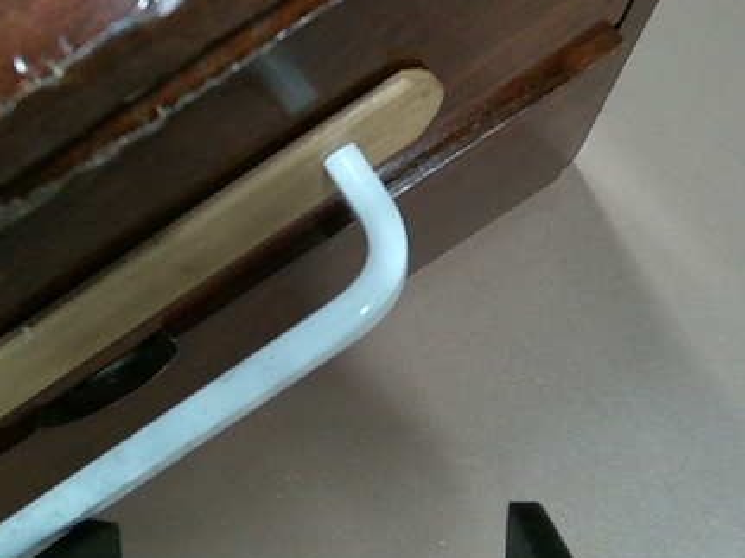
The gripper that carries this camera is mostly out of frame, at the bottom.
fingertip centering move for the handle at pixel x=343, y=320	Right: 9 mm, up: 59 mm.
